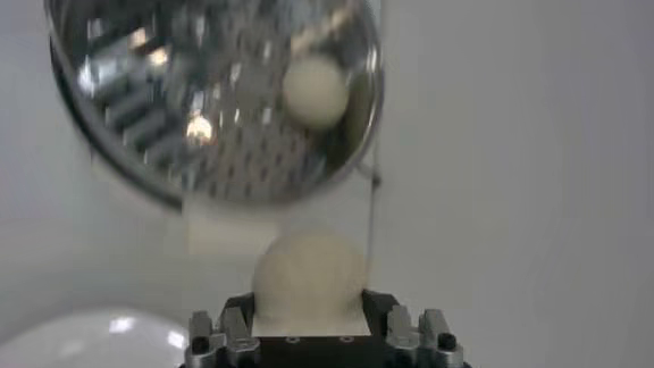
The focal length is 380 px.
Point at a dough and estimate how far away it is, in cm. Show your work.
Pixel: (315, 83)
Edge pixels: (306, 57), (324, 129)
Size in the image = sqrt((324 - 306)**2 + (129 - 57)**2) = 74 px
Real size ~ 7.4 cm
Distance from the camera = focal length * real size / size in the image = 380 * 7.4 / 74 = 38.0 cm
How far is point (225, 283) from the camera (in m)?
0.50
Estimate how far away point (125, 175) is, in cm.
30.7
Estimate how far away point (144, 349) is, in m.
0.43
